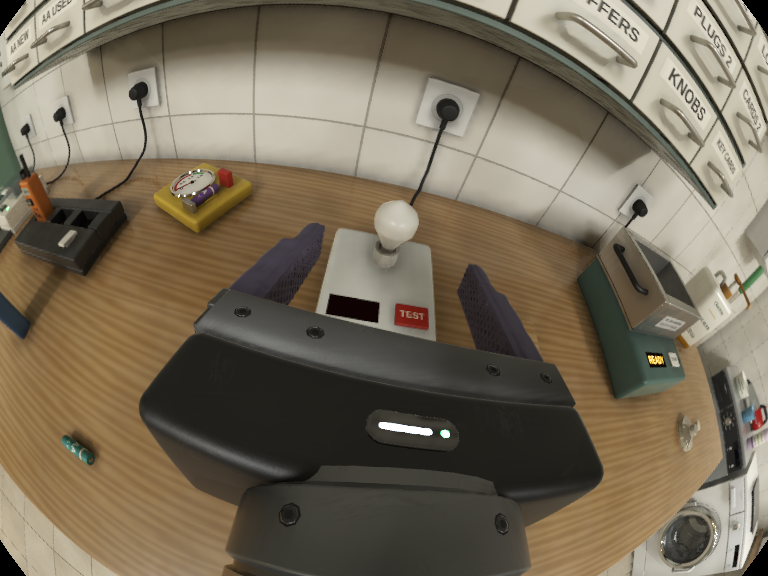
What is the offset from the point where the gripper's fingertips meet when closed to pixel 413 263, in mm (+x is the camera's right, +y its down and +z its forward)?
(27, -9, 130)

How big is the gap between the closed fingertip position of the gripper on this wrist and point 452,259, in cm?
23.8

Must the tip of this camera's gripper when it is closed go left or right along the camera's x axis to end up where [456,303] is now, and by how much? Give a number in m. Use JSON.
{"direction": "right", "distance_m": 0.088}

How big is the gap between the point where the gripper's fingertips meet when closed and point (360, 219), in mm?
245

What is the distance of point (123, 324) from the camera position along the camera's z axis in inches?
8.83

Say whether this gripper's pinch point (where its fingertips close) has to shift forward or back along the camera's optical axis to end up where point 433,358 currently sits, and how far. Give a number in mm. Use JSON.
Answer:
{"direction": "back", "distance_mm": 113}

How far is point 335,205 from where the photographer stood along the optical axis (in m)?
0.419

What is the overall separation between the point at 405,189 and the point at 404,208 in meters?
0.270

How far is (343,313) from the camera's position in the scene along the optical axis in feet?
0.839

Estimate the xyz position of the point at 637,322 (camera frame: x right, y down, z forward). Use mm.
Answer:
(386, 53, 294)

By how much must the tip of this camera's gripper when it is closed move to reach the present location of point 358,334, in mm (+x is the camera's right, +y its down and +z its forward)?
(-14, 31, -112)

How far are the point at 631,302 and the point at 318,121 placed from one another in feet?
1.936

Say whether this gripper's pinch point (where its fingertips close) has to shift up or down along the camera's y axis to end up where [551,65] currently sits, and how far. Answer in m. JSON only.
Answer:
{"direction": "up", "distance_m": 0.237}

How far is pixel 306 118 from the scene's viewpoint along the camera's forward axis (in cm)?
39.5

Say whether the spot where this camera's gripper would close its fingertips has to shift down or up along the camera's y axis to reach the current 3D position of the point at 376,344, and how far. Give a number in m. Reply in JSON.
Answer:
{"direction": "down", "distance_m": 0.034}

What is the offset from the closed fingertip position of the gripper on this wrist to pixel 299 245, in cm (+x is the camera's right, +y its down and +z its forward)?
(-5.0, -0.3, -4.7)

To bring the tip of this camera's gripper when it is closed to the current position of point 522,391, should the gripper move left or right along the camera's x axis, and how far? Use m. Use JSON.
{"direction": "right", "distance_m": 0.032}

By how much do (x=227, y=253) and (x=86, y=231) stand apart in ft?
0.844

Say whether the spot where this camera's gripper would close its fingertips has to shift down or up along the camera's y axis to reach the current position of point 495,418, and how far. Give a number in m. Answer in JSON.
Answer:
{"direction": "down", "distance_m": 0.049}

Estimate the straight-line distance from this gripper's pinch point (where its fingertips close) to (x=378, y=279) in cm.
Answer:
10.6
